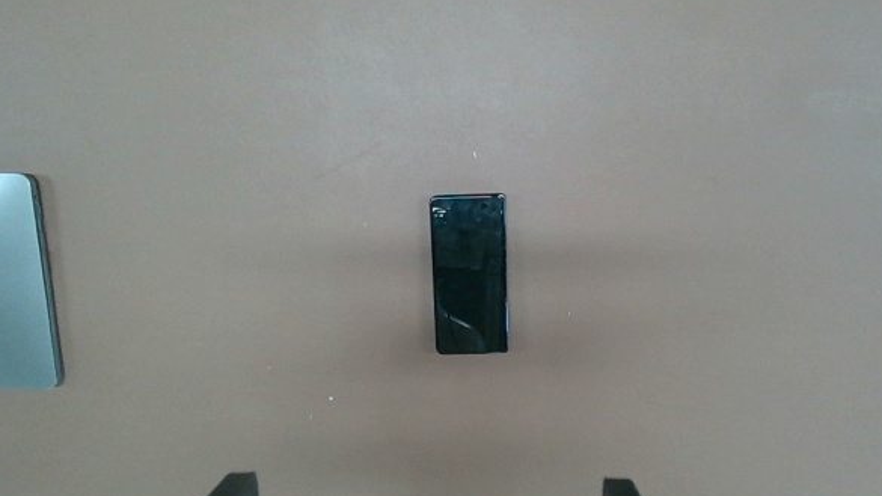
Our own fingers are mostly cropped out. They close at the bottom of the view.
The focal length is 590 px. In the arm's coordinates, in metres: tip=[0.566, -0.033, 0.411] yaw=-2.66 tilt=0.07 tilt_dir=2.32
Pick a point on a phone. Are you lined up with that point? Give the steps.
Phone: pixel (468, 231)
Where the gripper would land: (451, 263)
Offset right in the picture ≈ 0.016 m
Offset up in the picture ≈ 0.031 m
Picture right, in the arm's axes = (cos(yaw), sin(yaw)) = (cos(-2.66), sin(-2.66)) = (-0.886, -0.463)
Picture up, in the arm's axes = (-sin(yaw), cos(yaw)) = (0.463, -0.886)
Move = offset right × picture right + offset up × picture up = 0.016 × (-0.886, -0.463) + 0.031 × (0.463, -0.886) = (0.000, -0.035) m
Goal = tip + move = (0.566, -0.033) + (0.000, -0.035) = (0.566, -0.068) m
Length of the move = √(0.000² + (-0.035)²) = 0.035 m
Lined up (within 0.02 m)? 0.035 ≥ 0.02, so no
